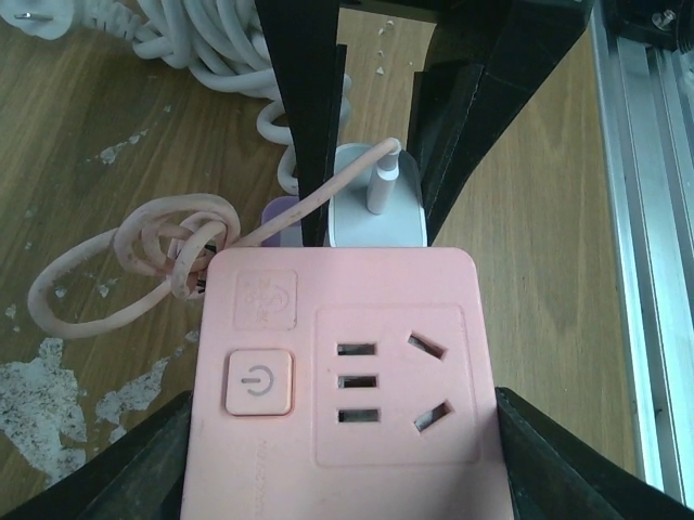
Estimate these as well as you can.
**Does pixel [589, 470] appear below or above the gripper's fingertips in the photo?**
Below.

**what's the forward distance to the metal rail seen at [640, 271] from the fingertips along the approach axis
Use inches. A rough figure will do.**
About 5 in.

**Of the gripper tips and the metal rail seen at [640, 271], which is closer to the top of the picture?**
The metal rail seen at [640, 271].

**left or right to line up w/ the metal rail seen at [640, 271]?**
Right.

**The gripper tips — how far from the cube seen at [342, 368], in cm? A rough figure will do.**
About 2 cm.

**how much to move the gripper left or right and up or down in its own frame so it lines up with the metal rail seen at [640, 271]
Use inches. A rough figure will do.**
6 in right, then 1 in down.

